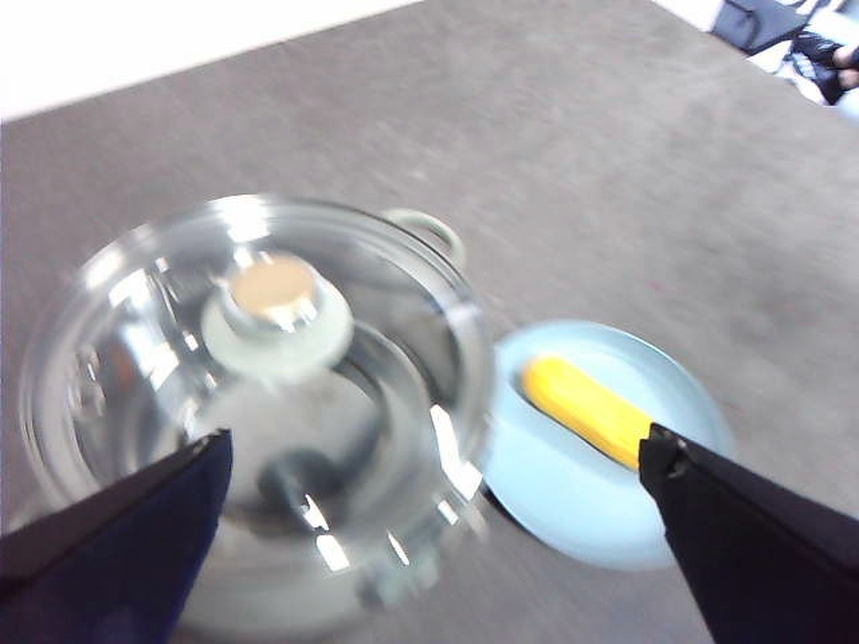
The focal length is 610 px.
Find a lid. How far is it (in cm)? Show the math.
Pixel: (302, 328)
Opposite edges: (27, 363), (483, 411)
Apparent span = sqrt((483 - 27)**2 + (411 - 363)**2) = 459 px
Actual span ~ 23.7 cm
Depth = focal length * actual span / apparent span = 610 * 23.7 / 459 = 31.5 cm
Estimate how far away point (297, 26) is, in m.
0.759
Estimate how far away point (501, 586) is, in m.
0.407
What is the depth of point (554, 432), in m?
0.471
